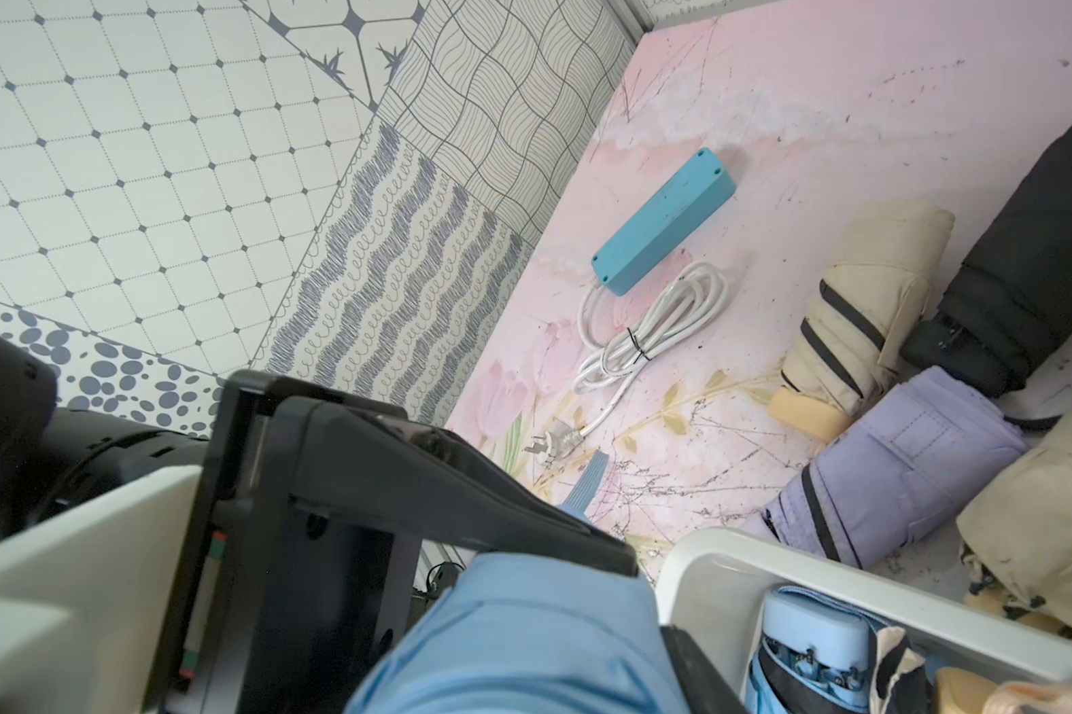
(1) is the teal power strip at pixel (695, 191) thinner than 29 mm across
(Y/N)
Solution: N
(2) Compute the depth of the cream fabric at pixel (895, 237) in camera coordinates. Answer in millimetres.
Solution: about 302 mm
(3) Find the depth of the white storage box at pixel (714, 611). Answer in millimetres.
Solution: about 258 mm
